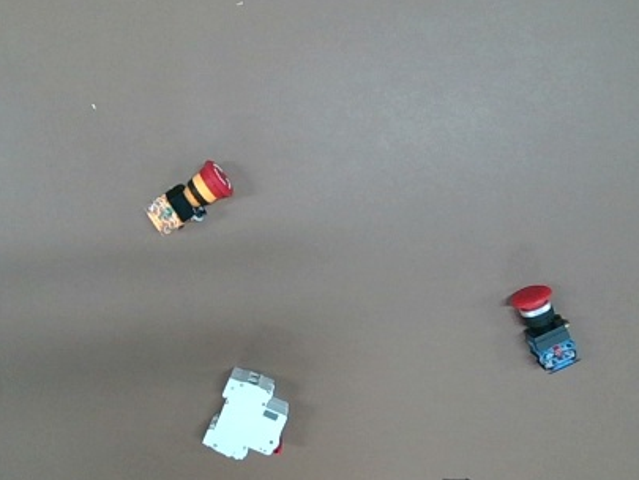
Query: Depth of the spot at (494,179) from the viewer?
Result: 58.1 cm
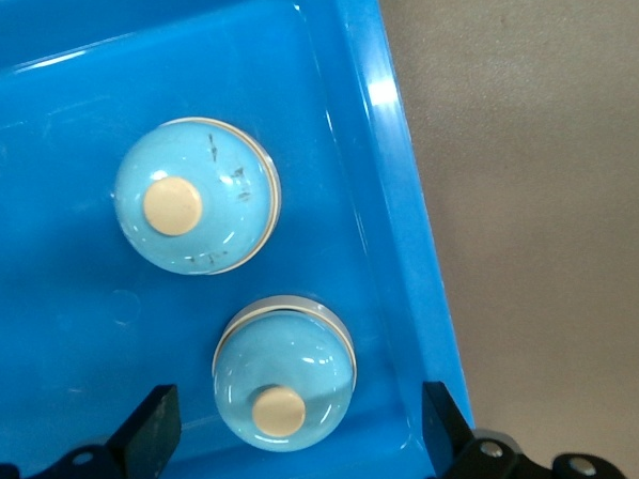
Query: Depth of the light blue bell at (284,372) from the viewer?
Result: 15.9 cm
